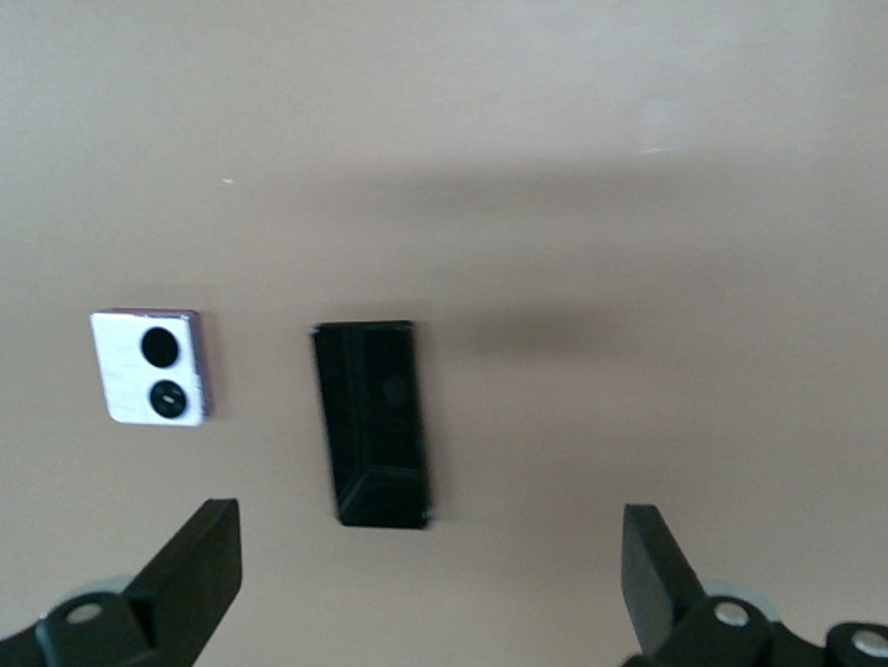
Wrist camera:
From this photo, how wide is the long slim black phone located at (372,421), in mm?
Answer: 70 mm.
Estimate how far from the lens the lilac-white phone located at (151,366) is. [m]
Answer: 0.465 m.
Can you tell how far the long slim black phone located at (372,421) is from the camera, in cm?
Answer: 45.6 cm.
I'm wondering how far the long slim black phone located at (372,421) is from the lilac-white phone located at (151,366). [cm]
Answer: 16.5 cm.
